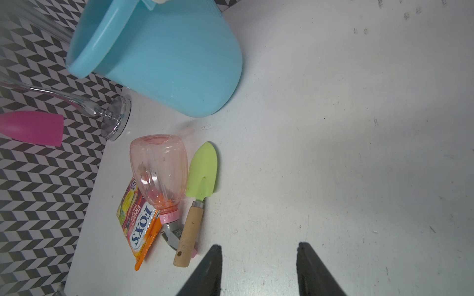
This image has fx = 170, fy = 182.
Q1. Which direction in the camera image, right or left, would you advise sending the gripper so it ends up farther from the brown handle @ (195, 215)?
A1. Right

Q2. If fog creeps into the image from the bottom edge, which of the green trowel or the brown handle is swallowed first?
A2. The brown handle

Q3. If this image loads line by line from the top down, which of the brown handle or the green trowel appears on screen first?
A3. The green trowel

